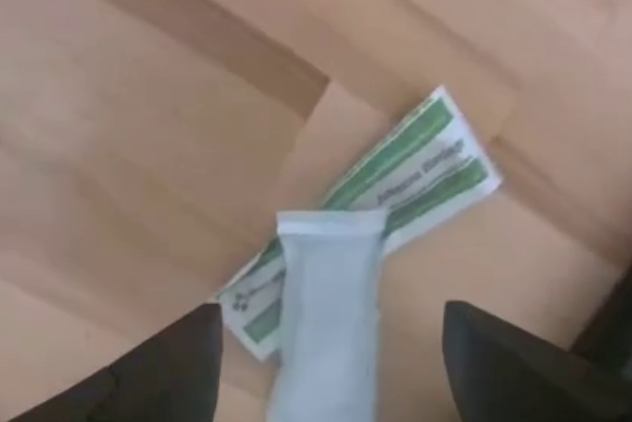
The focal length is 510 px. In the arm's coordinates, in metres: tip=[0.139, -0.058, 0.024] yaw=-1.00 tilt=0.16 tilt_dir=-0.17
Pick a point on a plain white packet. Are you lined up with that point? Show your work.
Plain white packet: at (326, 344)
Spot straight below the gripper: (313, 265)
Gap right in the image ~ 0.004 m
Gap up in the image ~ -0.027 m
Image right, in the arm's axes = (cos(yaw), sin(yaw)) = (cos(-1.00), sin(-1.00)) = (0.540, -0.841)
Image up, in the arm's axes = (-sin(yaw), cos(yaw)) = (0.841, 0.540)
Move = gap right * image right + gap up * image up = 0.004 * (0.540, -0.841) + (-0.027) * (0.841, 0.540) = (-0.021, -0.018) m
New position = tip + move = (0.139, -0.058) + (-0.021, -0.018) = (0.118, -0.076) m
Length of the move = sqrt((-0.021)**2 + (-0.018)**2) = 0.028 m
Lined up (within 0.02 m)? 0.028 >= 0.02, so no
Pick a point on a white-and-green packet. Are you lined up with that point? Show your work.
White-and-green packet: at (396, 179)
Spot straight below the gripper: (313, 265)
Gap right in the image ~ 0.024 m
Gap up in the image ~ 0.025 m
Image right, in the arm's axes = (cos(yaw), sin(yaw)) = (cos(-1.00), sin(-1.00)) = (0.540, -0.841)
Image up, in the arm's axes = (-sin(yaw), cos(yaw)) = (0.841, 0.540)
Move = gap right * image right + gap up * image up = 0.024 * (0.540, -0.841) + 0.025 * (0.841, 0.540) = (0.034, -0.007) m
New position = tip + move = (0.139, -0.058) + (0.034, -0.007) = (0.173, -0.065) m
Length of the move = sqrt(0.034**2 + (-0.007)**2) = 0.035 m
Lined up (within 0.02 m)? 0.035 >= 0.02, so no
